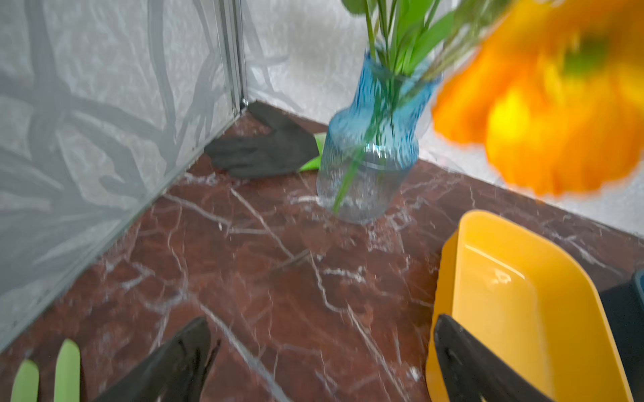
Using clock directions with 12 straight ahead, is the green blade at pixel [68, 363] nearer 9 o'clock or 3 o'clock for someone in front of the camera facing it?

3 o'clock.

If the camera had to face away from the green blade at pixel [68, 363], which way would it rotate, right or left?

Right.

